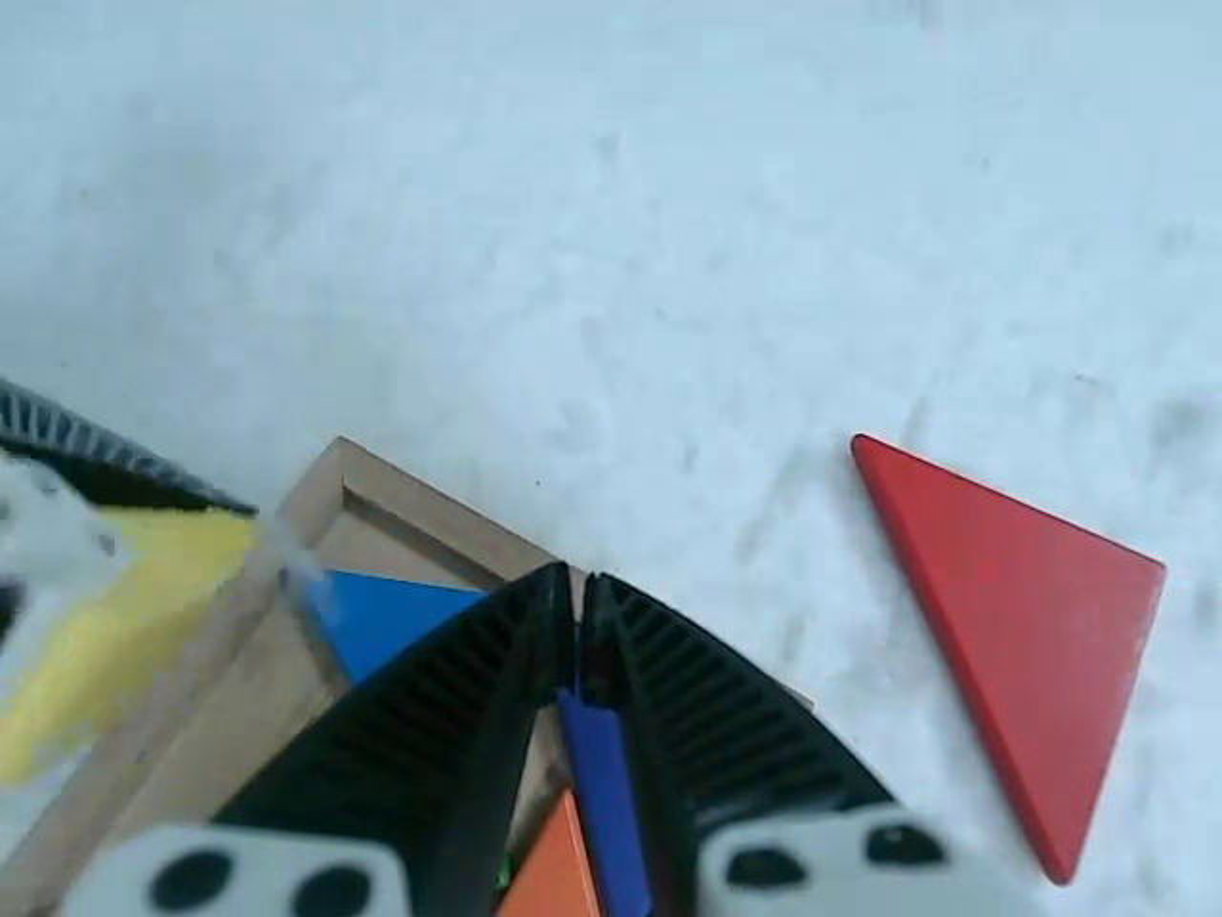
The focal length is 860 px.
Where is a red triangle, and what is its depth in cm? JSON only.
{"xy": [1003, 602], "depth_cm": 18.5}
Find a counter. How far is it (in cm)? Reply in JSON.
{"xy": [575, 191], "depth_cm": 23.9}
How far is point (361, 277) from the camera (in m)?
0.230
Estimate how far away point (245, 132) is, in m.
0.250
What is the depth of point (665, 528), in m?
0.201
